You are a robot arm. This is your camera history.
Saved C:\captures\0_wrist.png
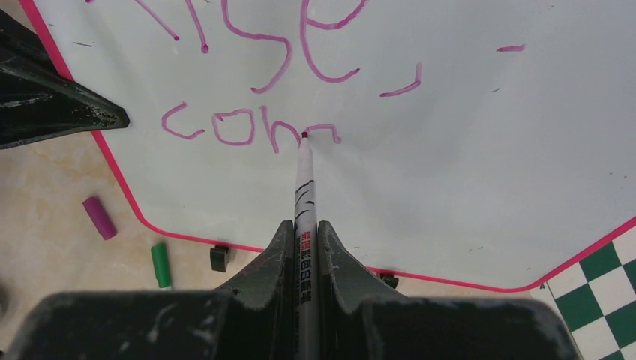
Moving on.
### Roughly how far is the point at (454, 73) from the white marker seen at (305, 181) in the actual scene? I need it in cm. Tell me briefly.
Approximately 8.4 centimeters.

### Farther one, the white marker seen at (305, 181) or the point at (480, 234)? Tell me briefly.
The point at (480, 234) is more distant.

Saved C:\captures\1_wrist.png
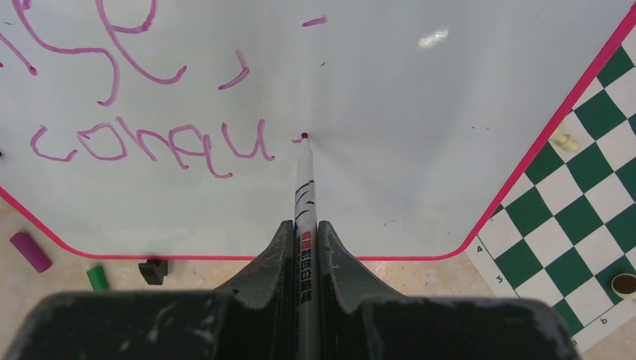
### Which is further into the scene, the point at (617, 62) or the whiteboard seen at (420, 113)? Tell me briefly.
the point at (617, 62)

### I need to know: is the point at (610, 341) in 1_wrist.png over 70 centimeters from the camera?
no

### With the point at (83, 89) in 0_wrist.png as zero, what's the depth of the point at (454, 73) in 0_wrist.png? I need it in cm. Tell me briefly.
Something like -3.1 centimeters.

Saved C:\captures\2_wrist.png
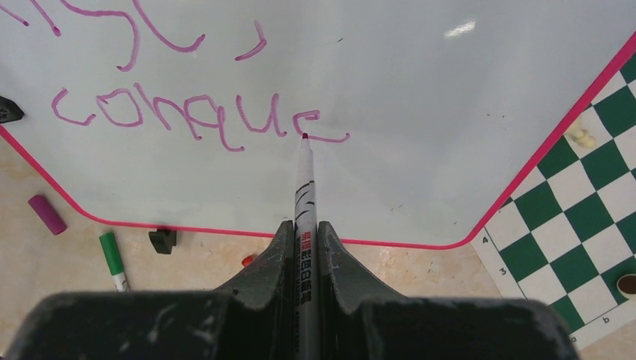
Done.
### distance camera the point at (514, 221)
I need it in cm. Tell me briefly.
Close to 31.4 centimeters.

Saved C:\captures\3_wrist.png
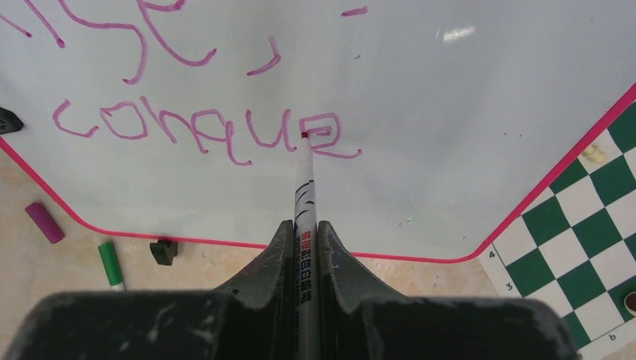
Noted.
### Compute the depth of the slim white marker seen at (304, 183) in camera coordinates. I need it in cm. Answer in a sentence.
The slim white marker seen at (304, 183) sits about 15.4 centimeters away.

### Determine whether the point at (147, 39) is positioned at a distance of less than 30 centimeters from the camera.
yes

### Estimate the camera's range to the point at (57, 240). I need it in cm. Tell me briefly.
It's 31.1 centimeters away.

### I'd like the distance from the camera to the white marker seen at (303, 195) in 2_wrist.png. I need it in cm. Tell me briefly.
About 14.8 centimeters from the camera.

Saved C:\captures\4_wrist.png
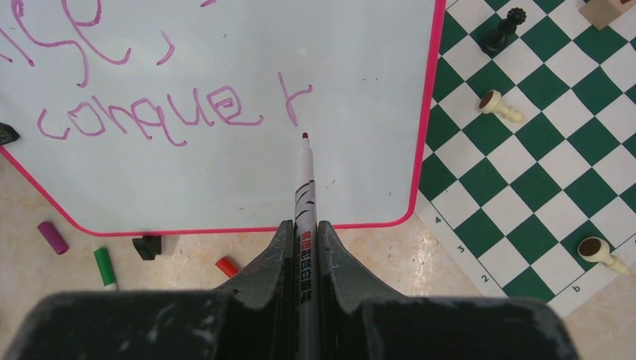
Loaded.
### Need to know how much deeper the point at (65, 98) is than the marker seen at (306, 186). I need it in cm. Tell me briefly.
It's 8.1 centimeters deeper.

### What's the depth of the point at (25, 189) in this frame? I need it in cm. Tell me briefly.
Depth: 38.4 centimeters.

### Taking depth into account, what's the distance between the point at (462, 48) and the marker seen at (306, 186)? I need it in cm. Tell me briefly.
~28.8 centimeters

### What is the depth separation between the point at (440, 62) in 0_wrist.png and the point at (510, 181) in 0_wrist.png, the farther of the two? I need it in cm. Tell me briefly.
Around 4.9 centimeters, I think.

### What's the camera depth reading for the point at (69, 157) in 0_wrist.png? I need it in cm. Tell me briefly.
It's 30.7 centimeters away.

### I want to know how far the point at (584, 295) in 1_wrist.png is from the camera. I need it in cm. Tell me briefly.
The point at (584, 295) in 1_wrist.png sits about 32.0 centimeters away.

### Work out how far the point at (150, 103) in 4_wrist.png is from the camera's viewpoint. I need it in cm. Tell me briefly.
Roughly 23.4 centimeters from the viewpoint.

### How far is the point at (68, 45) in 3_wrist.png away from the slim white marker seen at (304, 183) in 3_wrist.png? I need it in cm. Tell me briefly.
About 12.7 centimeters, straight-line.

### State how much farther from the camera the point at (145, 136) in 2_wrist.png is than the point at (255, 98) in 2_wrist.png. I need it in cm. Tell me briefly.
Looks like 3.0 centimeters.

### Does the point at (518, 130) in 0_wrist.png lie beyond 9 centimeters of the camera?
yes

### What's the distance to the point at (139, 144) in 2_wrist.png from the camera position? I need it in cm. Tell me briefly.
About 21.4 centimeters from the camera.

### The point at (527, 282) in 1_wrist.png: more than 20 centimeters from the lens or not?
yes

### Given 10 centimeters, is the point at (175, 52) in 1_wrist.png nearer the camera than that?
no

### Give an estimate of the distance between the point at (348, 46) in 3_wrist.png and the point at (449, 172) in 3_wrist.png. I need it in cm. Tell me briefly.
approx 10.3 centimeters

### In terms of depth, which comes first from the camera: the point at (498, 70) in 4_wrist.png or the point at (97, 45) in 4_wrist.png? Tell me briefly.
Pretty sure it's the point at (97, 45) in 4_wrist.png.

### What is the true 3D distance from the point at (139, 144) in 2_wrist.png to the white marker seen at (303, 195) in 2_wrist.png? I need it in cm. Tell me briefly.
About 13.5 centimeters, straight-line.

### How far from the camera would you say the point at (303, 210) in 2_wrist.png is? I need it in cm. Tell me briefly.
About 14.2 centimeters.

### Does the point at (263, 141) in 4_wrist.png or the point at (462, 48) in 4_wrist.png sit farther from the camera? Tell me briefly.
The point at (462, 48) in 4_wrist.png is more distant.

